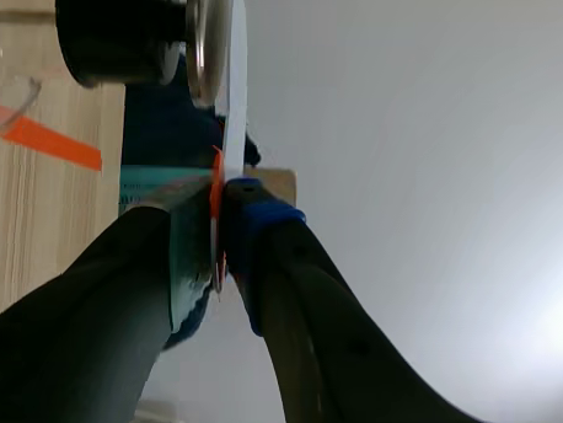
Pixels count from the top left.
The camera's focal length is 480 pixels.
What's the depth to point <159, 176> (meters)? approx. 0.607 meters
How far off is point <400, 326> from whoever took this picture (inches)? approx. 62.5 inches
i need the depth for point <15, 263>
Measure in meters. approx. 0.318 meters
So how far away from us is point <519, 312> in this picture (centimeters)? approx. 150.9 centimeters
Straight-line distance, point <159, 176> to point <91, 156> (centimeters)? approx. 16.5 centimeters
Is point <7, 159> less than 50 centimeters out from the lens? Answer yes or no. yes
